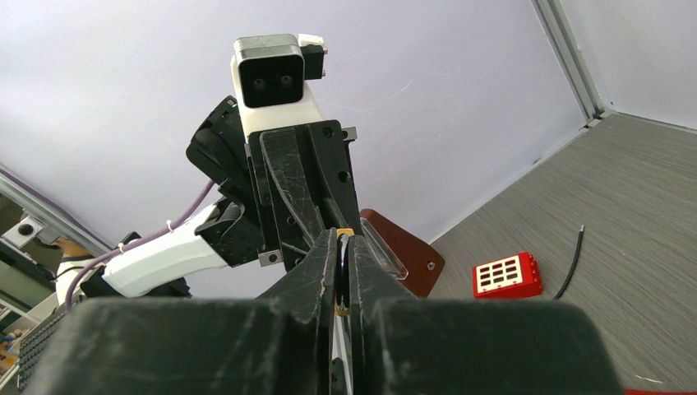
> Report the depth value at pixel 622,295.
468 mm
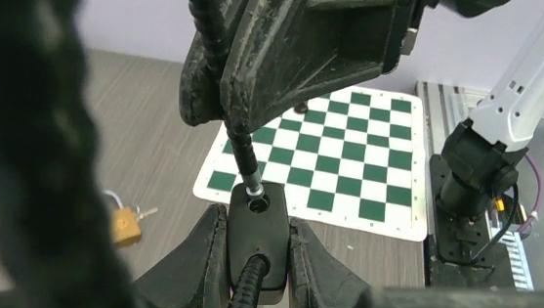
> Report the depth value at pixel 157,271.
88 mm
